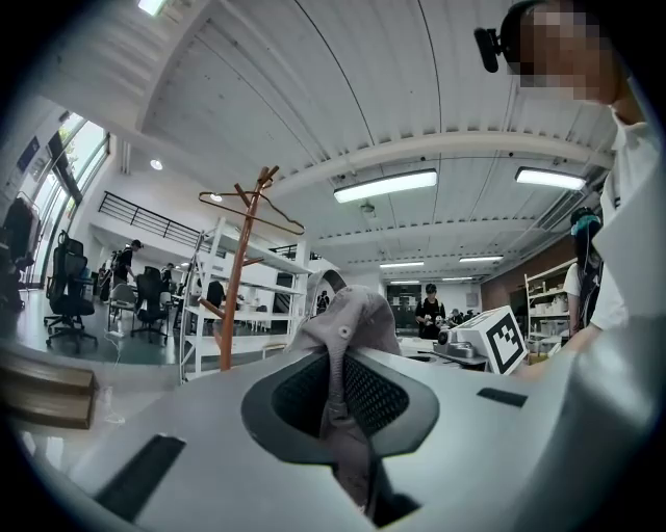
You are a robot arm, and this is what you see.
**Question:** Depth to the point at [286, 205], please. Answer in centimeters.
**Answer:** Estimated at 270.9 cm.

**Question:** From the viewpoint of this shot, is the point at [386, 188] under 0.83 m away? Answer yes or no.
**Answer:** no

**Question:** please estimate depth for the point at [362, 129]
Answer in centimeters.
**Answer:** About 130.1 cm.

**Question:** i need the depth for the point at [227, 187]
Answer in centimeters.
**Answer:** I'd say 202.6 cm.

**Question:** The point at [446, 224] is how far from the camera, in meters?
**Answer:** Its depth is about 2.763 m.

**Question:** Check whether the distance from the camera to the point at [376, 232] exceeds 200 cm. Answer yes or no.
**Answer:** yes

